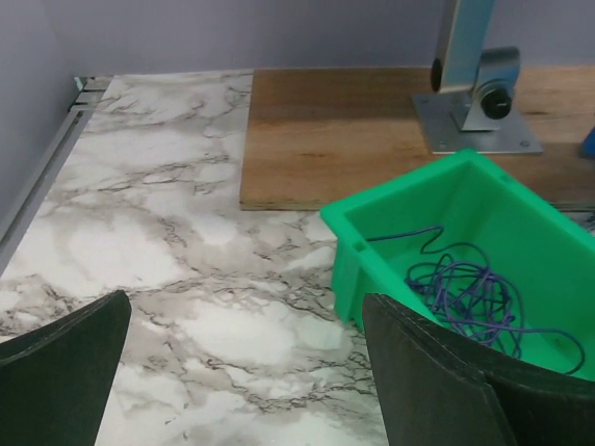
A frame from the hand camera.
1. Left or right of the gripper: the wooden board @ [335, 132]? Reply in plain English.
Looks like right.
2. The wooden board: how far in front of the fingers, along the direction the hand points? No need to be exact. Reply in plain English.
26 cm along the approach axis.
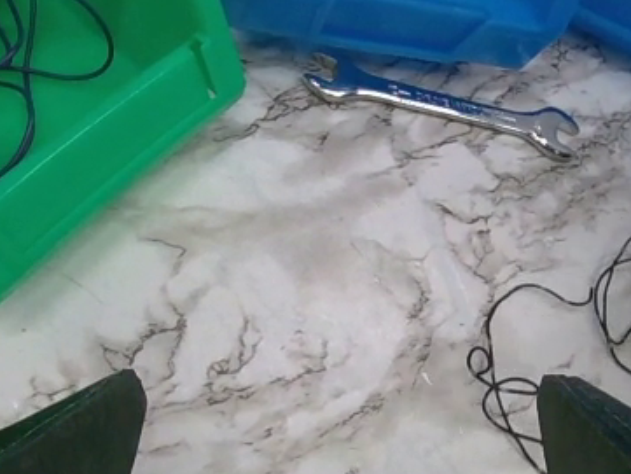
3. The small wrench @ [346, 83]: how far in front of the fingers, along the direction the hand points? No need to be exact. Reply in plain English.
20 cm along the approach axis.
